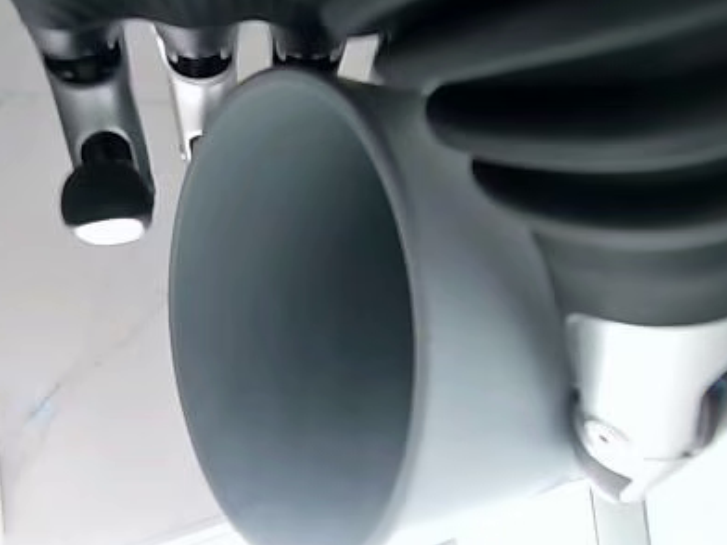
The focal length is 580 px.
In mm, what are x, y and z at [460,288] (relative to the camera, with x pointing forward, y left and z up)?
(80, -13, -2)

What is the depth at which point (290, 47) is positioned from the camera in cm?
10.7

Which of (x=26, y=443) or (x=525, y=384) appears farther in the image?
(x=26, y=443)

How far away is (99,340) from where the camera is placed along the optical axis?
949 millimetres

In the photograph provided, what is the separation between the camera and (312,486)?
12.0 cm

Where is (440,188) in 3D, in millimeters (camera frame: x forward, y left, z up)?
(82, -10, 11)

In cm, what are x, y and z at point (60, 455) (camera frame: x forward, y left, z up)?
(88.5, 49.9, -29.9)

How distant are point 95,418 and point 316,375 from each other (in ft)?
3.078

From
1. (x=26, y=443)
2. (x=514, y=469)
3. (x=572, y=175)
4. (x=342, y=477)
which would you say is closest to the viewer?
(x=572, y=175)

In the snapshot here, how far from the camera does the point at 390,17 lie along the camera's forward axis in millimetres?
64

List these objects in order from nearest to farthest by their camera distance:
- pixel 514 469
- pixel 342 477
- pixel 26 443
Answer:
pixel 514 469
pixel 342 477
pixel 26 443

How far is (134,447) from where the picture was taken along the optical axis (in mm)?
964

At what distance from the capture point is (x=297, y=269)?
0.134 m

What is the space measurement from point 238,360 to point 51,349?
2.996 ft

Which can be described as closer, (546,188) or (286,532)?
(546,188)

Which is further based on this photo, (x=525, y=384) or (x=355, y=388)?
(x=355, y=388)

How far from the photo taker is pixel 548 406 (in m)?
0.090

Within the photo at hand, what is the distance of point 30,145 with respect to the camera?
0.927 m

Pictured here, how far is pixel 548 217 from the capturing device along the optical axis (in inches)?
2.81

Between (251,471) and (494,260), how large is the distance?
0.075 meters

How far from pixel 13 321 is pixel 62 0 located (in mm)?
947

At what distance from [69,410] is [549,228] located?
3.291 feet

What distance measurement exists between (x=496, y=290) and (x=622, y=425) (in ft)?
0.092
